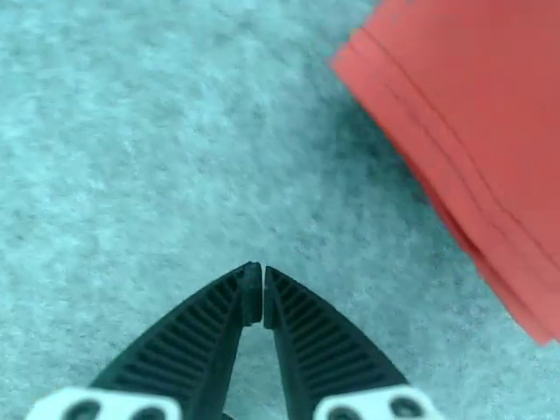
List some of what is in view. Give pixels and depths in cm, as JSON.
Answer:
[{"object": "red shirt", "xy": [472, 115], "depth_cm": 12.5}]

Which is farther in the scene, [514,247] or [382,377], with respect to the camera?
[514,247]

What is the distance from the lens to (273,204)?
0.177 m

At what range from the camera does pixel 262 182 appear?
0.174 metres

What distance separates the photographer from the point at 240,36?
0.156 meters

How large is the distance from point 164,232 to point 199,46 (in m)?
0.081

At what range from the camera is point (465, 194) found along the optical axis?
0.423ft

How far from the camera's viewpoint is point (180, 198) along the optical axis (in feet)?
0.574

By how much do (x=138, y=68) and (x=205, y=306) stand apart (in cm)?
10.4

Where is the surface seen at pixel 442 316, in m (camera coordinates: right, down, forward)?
(0.076, 0.053, 0.197)

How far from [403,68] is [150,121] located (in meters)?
0.102

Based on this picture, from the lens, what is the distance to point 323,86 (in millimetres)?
163

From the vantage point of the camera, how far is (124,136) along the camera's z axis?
0.166 metres

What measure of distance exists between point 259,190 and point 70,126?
8.2 centimetres

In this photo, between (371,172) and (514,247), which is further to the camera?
(371,172)

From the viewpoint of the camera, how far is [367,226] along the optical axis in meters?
0.182

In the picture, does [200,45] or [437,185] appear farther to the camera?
[200,45]

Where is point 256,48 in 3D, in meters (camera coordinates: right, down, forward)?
(-0.013, -0.065, 0.158)
